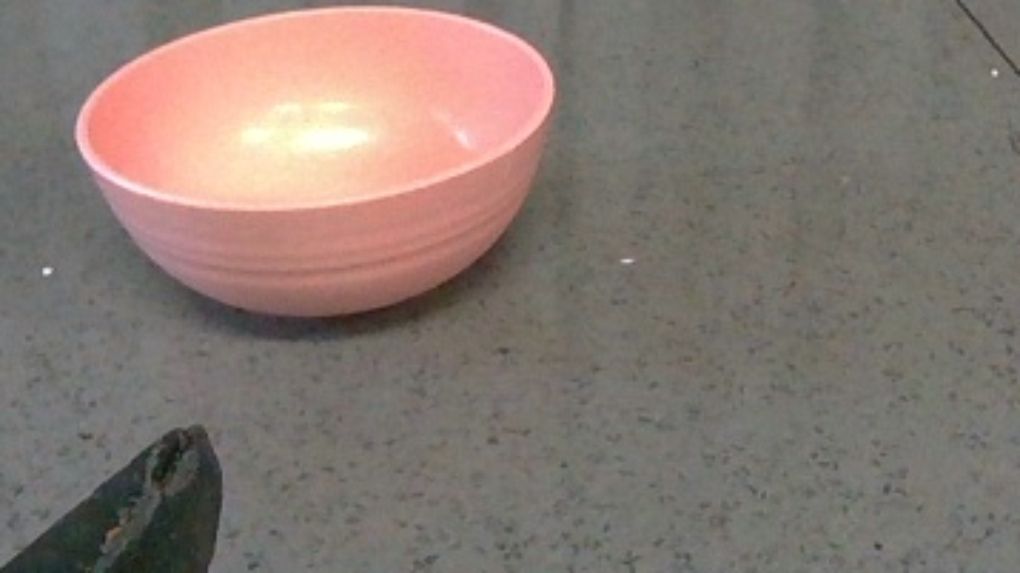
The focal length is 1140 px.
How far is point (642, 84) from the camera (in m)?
0.467
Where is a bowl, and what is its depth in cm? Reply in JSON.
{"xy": [323, 161], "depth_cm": 40.2}
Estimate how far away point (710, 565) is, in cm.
24.9
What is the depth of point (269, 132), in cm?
39.9
